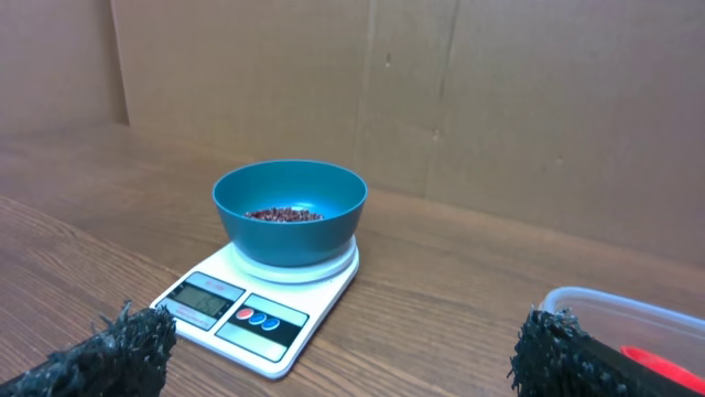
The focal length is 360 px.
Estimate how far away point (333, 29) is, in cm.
62.1
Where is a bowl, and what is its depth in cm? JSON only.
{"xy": [310, 185], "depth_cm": 47.4}
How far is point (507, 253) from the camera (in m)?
0.494
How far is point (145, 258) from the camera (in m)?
0.430
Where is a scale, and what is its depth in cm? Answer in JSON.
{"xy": [248, 307], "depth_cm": 33.8}
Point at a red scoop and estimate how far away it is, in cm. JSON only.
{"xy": [672, 368], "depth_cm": 28.2}
